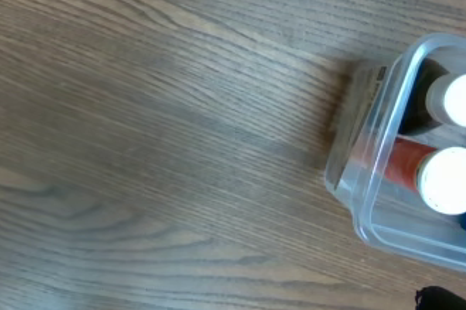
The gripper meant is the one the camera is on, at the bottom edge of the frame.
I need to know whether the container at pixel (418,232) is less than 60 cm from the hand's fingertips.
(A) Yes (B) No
A
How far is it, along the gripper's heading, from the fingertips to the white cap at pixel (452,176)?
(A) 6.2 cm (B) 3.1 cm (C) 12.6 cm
C
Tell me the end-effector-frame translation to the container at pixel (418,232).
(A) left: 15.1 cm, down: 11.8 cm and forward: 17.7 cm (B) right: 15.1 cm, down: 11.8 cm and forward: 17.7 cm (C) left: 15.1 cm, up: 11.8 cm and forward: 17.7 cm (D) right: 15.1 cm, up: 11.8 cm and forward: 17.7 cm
B
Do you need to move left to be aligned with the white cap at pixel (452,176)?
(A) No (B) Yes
A
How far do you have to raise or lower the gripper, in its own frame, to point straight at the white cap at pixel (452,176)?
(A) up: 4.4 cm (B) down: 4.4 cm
B
